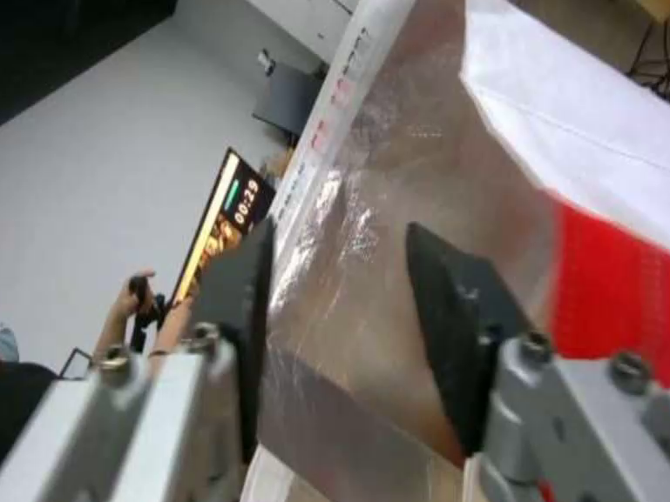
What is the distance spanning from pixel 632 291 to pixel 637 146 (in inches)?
4.34

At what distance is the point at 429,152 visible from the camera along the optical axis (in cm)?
33.5

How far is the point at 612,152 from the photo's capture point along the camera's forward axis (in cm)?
17.9

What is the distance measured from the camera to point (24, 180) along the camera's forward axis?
309.7 centimetres

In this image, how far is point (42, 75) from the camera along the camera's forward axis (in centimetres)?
392.3

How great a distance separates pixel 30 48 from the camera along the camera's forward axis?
3990 millimetres

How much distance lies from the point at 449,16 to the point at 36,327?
3.153m

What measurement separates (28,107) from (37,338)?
1876 mm

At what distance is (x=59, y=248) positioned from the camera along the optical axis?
9.583 feet

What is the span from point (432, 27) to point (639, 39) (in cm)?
154.4

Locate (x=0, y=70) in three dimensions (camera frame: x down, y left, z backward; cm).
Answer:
(-126.1, 309.5, -369.4)

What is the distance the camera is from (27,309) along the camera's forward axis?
2.660 metres

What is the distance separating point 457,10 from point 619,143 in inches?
4.80

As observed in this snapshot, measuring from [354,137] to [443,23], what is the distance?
0.093 meters

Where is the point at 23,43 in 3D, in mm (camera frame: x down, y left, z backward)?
(-1538, 3069, -3961)

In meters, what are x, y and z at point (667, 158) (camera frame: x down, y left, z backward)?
(-0.028, -0.135, -0.181)

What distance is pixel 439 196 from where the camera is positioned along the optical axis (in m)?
0.338

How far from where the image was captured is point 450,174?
0.330 meters

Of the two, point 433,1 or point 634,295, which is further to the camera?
point 433,1
